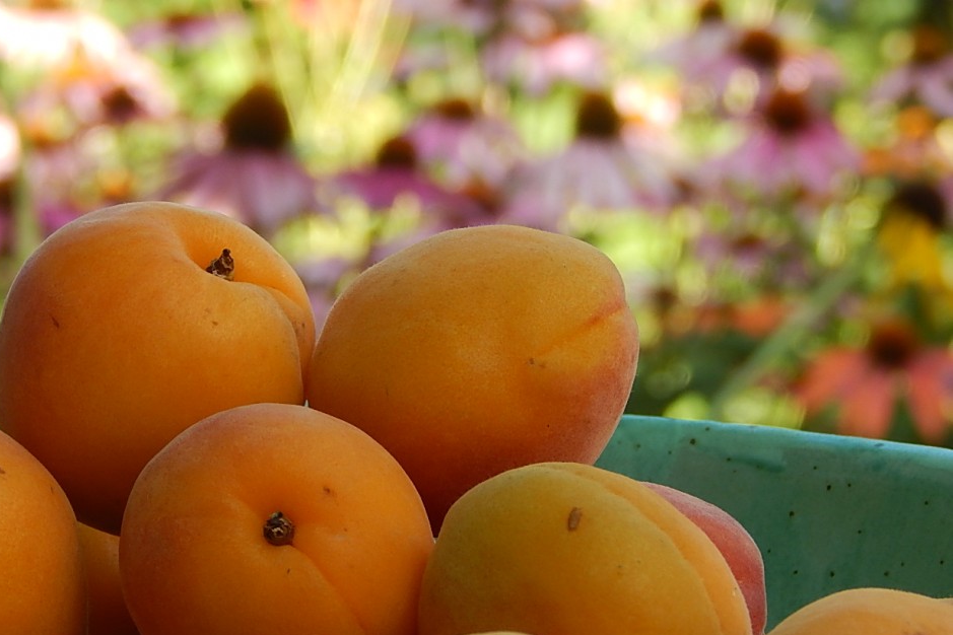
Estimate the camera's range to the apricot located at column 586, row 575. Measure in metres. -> 0.357 m.
